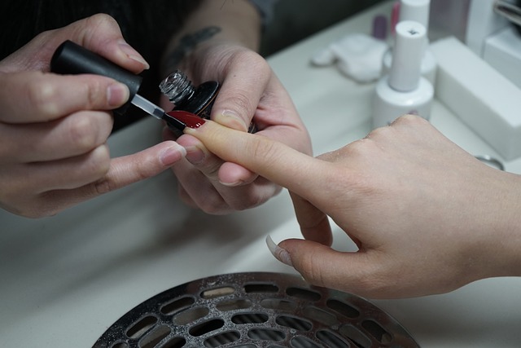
Could you tell me how long the nail polish brush is in the real world?
Somewhere around 7.3 cm.

Hey, how wide's the white cylindrical container at (x=404, y=79)?
Best guess: 2.9 cm.

Can u tell how long the white bottle cap at (x=407, y=56) is
4.0 cm.

Figure out whether the nail polish brush or the white cylindrical container at (x=404, y=79) is nearer the camera.
The nail polish brush, by the look of it.

Ignore everything else; how wide is the white bottle cap at (x=407, y=56)?
I'd estimate 1.7 cm.

